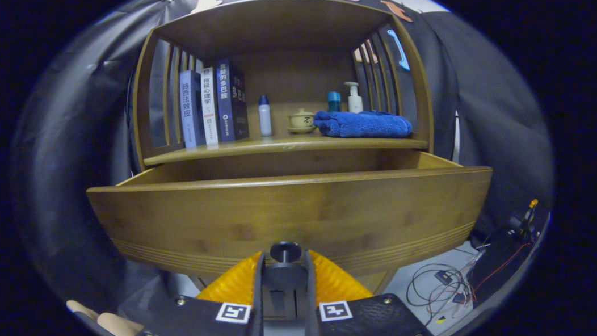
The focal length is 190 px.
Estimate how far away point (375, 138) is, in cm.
31.8
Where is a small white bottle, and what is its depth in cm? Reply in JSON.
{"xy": [264, 117], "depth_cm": 51.5}
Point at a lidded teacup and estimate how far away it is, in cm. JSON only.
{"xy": [302, 120], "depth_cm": 50.2}
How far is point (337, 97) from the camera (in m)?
0.498
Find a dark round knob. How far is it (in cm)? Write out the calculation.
Position in the image: (286, 251)
Edges: (269, 252), (301, 252)
Apparent span = 301 − 269 = 32 px
Real span ≈ 2.8 cm
Distance = focal length × real span ÷ apparent span = 190 × 2.8 ÷ 32 = 16.6 cm
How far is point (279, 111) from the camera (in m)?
0.603
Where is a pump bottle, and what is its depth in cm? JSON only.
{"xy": [354, 99], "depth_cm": 50.2}
